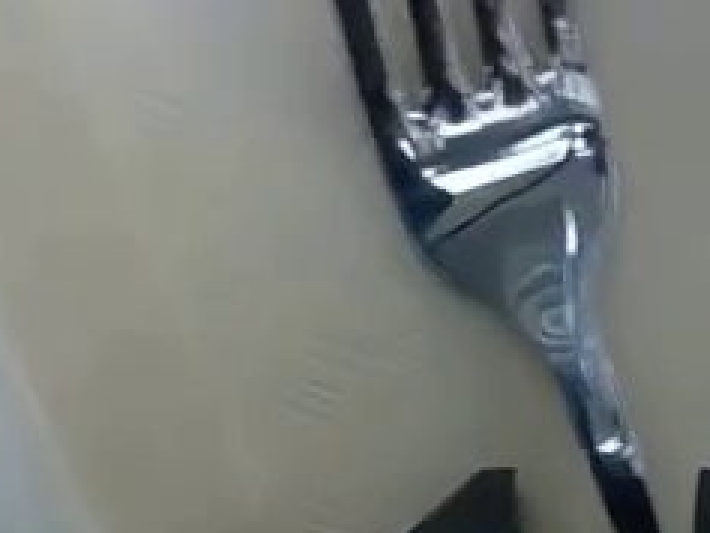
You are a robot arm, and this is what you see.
Prompt: Straight-line distance, the surface at x=606, y=381 to the fork at x=492, y=136? Answer in meters.
Response: Close to 0.027 meters.

Prompt: Straight-line distance, the surface at x=184, y=49 to the surface at x=31, y=303? Answer in meters.
Response: Close to 0.027 meters.

Prompt: Straight-line distance, the surface at x=109, y=157 to the surface at x=627, y=208? Answer in meters.
Response: Close to 0.049 meters.

Prompt: Straight-line distance, the surface at x=642, y=498 to the surface at x=283, y=103? Answer in meters.
Response: Close to 0.053 meters.

